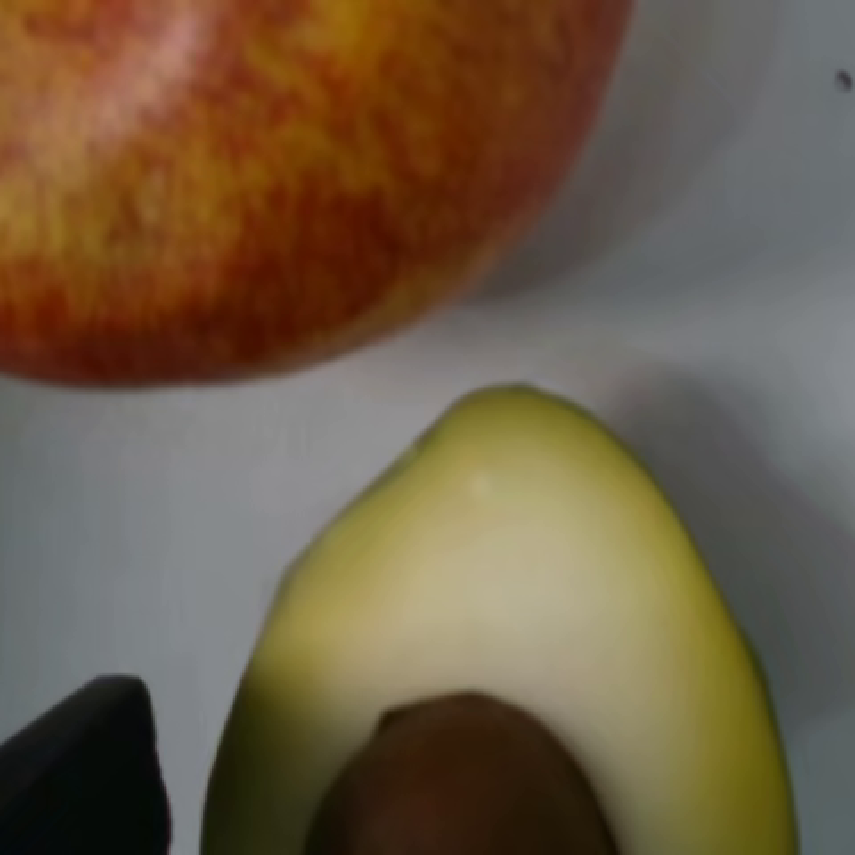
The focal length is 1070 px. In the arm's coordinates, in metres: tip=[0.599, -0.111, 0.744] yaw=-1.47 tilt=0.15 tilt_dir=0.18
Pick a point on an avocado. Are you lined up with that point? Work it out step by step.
Avocado: at (504, 608)
Going straight down, the gripper lands at: (575, 710)
Gap right in the image ≈ -0.007 m
Gap up in the image ≈ 0.013 m
Image right, in the arm's axes = (cos(yaw), sin(yaw)) = (cos(-1.47), sin(-1.47)) = (0.101, -0.995)
Image up, in the arm's axes = (-sin(yaw), cos(yaw)) = (0.995, 0.101)
Move = gap right * image right + gap up * image up = -0.007 * (0.101, -0.995) + 0.013 * (0.995, 0.101) = (0.012, 0.008) m
Target = tip + move = (0.599, -0.111) + (0.012, 0.008) = (0.611, -0.103) m
Length of the move = sqrt(0.012^2 + 0.008^2) = 0.014 m
Lined up (within 0.02 m)? 0.014 < 0.02, so yes
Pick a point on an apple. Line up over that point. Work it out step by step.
Apple: at (237, 161)
Going straight down, the gripper lands at: (575, 710)
Gap right in the image ≈ -0.022 m
Gap up in the image ≈ 0.059 m
Image right, in the arm's axes = (cos(yaw), sin(yaw)) = (cos(-1.47), sin(-1.47)) = (0.101, -0.995)
Image up, in the arm's axes = (-sin(yaw), cos(yaw)) = (0.995, 0.101)
Move = gap right * image right + gap up * image up = -0.022 * (0.101, -0.995) + 0.059 * (0.995, 0.101) = (0.056, 0.028) m
Target = tip + move = (0.599, -0.111) + (0.056, 0.028) = (0.655, -0.083) m
Length of the move = sqrt(0.056^2 + 0.028^2) = 0.063 m
Lined up before the move (within 0.02 m)? 0.063 >= 0.02, so no
